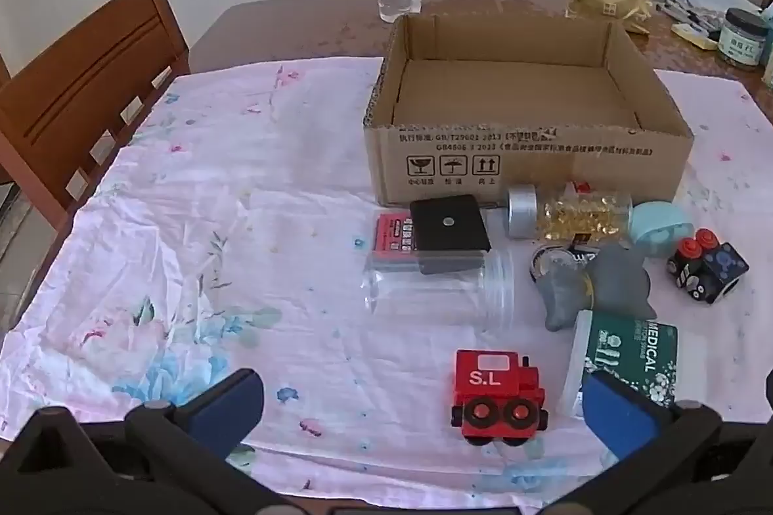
Q1. If the robot picked up the red toy train and carried it over to the cardboard box at (482,106), would it move up or down in the image?
(A) down
(B) up
A1. (B)

Q2. Is the red toy train thinner than 100mm across?
(A) Yes
(B) No
A2. (A)

Q3. To reach where the cardboard box at (482,106) sits, must the red toy train move closer to the camera or farther from the camera?
(A) farther
(B) closer
A3. (A)

